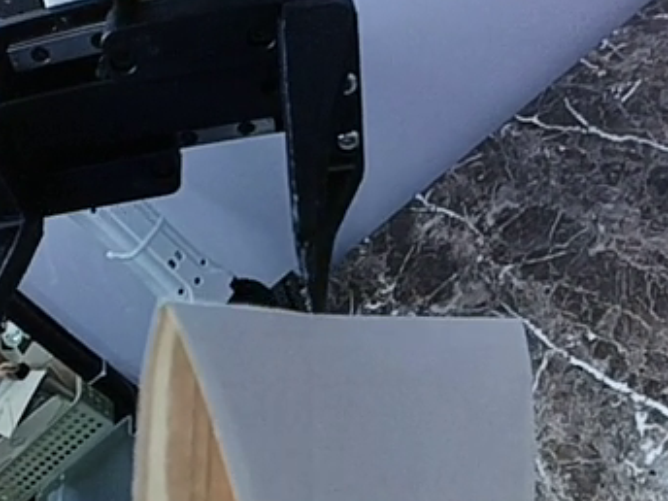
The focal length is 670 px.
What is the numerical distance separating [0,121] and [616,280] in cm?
48.2

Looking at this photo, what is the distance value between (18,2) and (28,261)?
141 millimetres

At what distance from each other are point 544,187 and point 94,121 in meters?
0.557

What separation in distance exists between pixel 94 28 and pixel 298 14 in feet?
0.213

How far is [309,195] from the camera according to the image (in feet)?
0.502

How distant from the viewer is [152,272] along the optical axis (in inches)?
22.07

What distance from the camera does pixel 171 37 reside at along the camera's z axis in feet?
0.577

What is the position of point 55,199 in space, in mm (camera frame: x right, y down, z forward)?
(-95, -18, 213)

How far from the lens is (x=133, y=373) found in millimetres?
900

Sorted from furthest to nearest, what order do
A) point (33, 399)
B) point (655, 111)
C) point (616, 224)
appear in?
point (33, 399) > point (655, 111) > point (616, 224)

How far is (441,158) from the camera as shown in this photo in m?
0.853

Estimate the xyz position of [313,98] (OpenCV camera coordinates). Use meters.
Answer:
(-0.005, -0.037, 0.161)

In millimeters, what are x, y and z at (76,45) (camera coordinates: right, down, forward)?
(-78, -63, 187)

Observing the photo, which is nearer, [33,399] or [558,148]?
[558,148]

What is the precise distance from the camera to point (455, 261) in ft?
2.251

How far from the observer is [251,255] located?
2.810 feet

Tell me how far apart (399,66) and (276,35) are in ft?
2.104

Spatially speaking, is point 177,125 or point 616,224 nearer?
point 177,125

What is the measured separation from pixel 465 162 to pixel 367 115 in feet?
0.433

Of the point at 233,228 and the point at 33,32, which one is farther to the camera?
the point at 233,228

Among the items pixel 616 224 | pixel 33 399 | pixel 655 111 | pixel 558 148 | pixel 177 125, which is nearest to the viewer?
pixel 177 125

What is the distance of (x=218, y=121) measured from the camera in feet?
0.699

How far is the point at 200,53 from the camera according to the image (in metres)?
0.182
